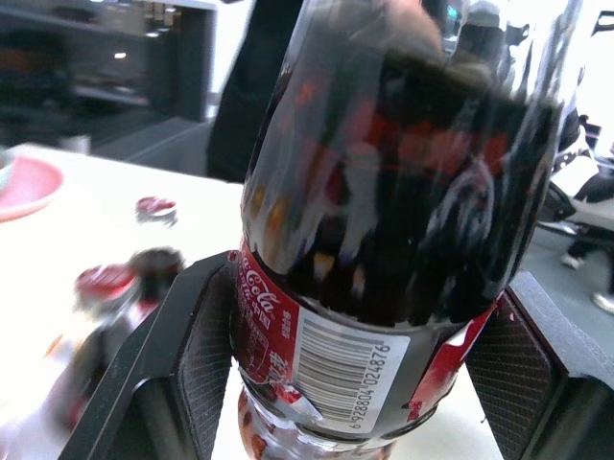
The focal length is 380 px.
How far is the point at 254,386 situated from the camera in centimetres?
7.5

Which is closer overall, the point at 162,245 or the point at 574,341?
the point at 574,341

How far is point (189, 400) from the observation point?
62mm

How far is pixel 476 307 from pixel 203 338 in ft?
0.157

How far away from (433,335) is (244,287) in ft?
0.112

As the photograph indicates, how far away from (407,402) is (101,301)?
0.553 feet

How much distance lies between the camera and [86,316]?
19.1 cm

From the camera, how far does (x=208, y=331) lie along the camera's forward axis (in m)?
0.071

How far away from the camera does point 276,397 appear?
0.073 m

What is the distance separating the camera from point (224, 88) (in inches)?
32.48

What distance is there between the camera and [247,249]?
67 mm

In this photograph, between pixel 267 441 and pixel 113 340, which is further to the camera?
pixel 113 340

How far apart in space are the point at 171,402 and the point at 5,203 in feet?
1.954

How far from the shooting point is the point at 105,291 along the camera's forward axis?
0.187m

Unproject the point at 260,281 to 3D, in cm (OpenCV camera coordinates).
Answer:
(-0.8, 0.9, 6.5)

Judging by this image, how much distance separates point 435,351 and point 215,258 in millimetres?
48

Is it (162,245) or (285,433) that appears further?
(162,245)

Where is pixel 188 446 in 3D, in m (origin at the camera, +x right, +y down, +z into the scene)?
(-0.021, 0.037, 0.065)

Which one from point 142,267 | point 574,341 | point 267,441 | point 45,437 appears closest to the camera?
point 574,341

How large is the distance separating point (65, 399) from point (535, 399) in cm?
23.2

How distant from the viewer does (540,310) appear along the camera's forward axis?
0.222 feet

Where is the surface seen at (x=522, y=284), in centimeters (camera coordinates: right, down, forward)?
(4.2, 1.0, 7.3)

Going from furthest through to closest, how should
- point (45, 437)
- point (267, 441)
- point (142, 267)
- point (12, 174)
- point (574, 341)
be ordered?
point (12, 174) > point (142, 267) > point (45, 437) > point (267, 441) > point (574, 341)
